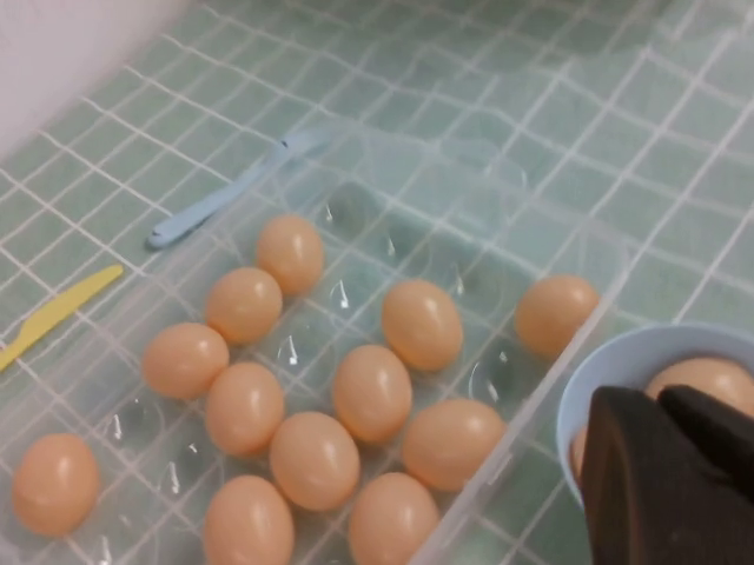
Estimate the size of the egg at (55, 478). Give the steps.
Real span ≈ 5.3 cm
Endpoints: (55, 434), (55, 536)
Apparent span = 536 - 434 = 102 px
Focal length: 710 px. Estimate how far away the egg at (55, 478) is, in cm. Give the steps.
Distance from the camera = focal length · real span / apparent span = 710 · 5.3 / 102 = 36.9 cm
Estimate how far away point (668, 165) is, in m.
0.474
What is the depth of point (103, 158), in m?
0.615
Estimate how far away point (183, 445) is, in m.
0.425
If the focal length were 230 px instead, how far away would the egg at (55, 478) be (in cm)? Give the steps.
Distance from the camera = focal length · real span / apparent span = 230 · 5.3 / 102 = 12.0 cm
